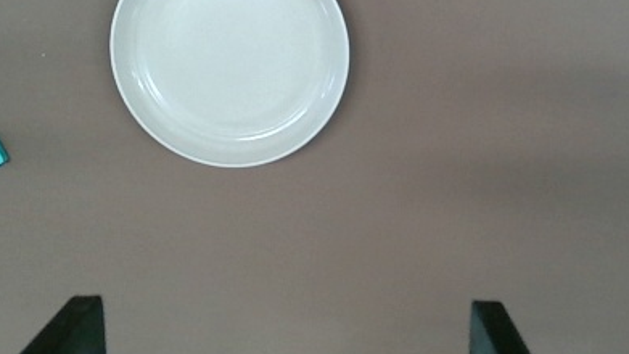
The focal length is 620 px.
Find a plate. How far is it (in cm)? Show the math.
Pixel: (230, 57)
Edge pixels: (110, 50), (348, 50)
Apparent span = 348 - 110 = 238 px
Physical span ≈ 20.0 cm
Depth = focal length · physical span / apparent span = 620 · 20.0 / 238 = 52.1 cm
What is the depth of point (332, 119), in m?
0.558
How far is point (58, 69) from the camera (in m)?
0.551
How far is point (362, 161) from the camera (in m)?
0.567
